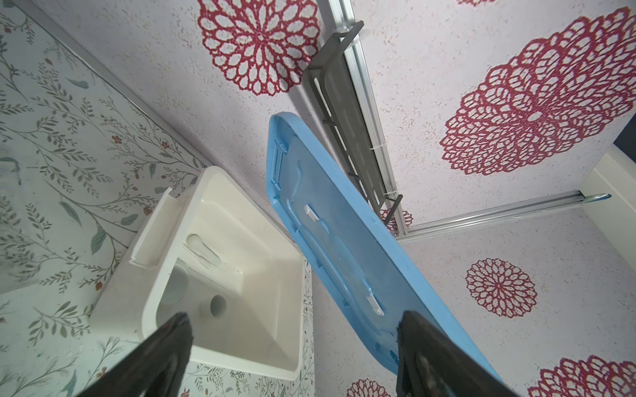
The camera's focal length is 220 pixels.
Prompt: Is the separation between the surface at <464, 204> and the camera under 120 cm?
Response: Yes

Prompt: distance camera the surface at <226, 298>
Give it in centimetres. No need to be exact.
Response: 52 cm

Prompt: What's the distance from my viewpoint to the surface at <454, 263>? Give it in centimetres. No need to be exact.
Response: 79 cm

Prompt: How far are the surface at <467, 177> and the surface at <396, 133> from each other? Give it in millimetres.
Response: 299 mm

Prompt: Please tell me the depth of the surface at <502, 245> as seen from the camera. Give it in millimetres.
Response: 750 mm

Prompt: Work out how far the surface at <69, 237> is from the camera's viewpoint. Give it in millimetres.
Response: 305 mm

